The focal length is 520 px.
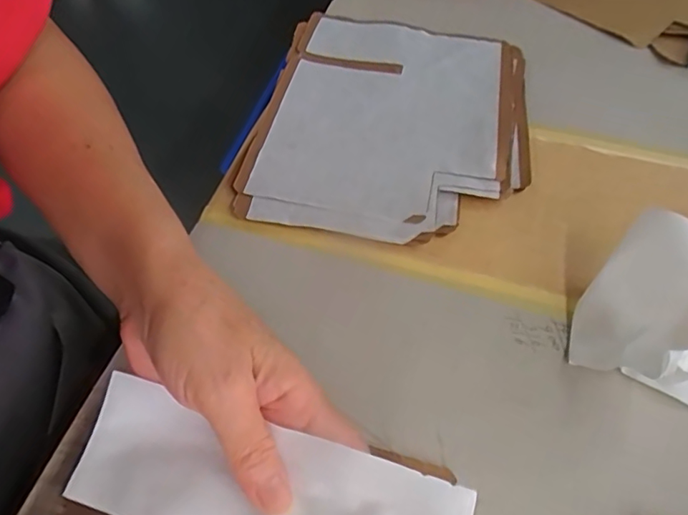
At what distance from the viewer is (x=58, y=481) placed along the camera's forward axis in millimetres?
265

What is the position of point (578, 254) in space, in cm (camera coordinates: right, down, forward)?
(15.6, -0.2, 34.8)

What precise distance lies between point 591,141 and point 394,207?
17.7cm

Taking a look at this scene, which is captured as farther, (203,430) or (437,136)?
(437,136)

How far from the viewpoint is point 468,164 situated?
1.272 feet

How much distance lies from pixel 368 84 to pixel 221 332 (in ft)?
0.987

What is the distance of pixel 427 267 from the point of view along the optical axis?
347mm

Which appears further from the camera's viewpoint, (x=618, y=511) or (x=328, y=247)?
(x=328, y=247)

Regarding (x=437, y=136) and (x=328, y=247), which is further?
(x=437, y=136)

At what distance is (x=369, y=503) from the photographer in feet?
0.722

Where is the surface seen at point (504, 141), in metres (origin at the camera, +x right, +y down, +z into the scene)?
(0.127, -0.092, 0.413)

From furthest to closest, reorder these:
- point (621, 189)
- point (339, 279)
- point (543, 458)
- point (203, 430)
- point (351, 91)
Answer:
1. point (351, 91)
2. point (621, 189)
3. point (339, 279)
4. point (543, 458)
5. point (203, 430)

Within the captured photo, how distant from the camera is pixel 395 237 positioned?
14.08 inches

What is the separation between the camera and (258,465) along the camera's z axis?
0.219 meters

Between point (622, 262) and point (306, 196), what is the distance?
20.9 cm

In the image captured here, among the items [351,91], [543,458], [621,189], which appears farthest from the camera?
[351,91]

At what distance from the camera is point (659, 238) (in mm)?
302

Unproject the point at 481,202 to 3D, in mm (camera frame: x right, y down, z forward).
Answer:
(100, -40, 379)

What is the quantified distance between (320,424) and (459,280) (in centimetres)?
15.1

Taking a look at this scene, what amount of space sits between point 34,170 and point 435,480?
263mm

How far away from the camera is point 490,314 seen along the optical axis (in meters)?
0.325

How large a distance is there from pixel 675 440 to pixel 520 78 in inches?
12.33

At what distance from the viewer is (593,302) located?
1.035 ft
